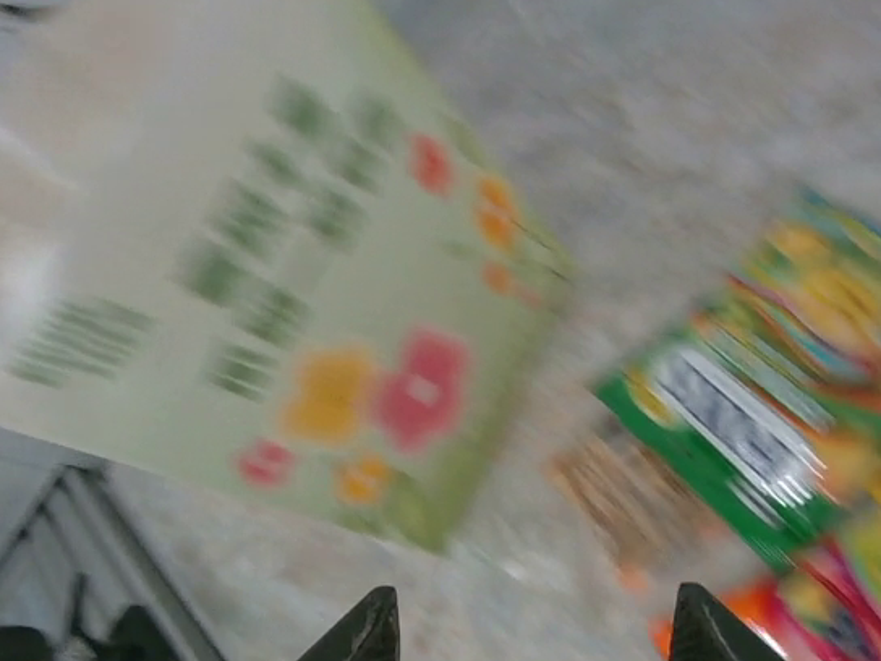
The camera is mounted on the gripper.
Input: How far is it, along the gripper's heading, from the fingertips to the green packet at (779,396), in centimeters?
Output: It's 19.9 cm.
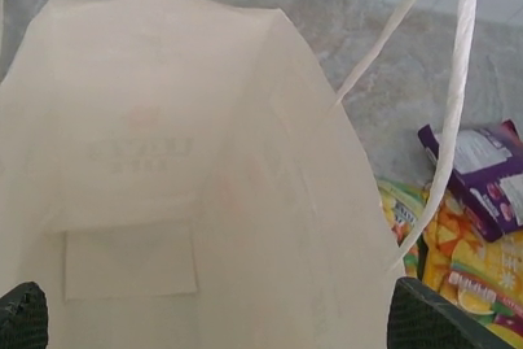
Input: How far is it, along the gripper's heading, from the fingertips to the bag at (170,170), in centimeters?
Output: It's 25.7 cm.
